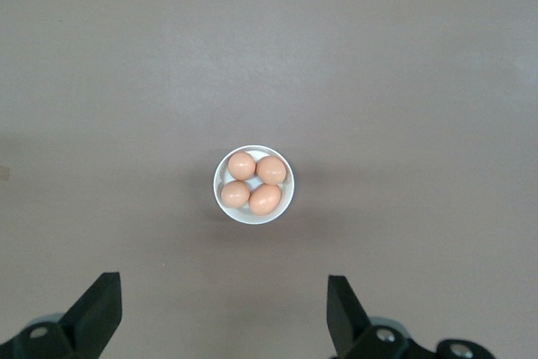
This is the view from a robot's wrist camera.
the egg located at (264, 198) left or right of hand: right
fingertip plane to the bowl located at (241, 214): 36.3cm
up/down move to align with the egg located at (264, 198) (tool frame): down 4.7cm
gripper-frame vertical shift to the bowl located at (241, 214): down 7.3cm
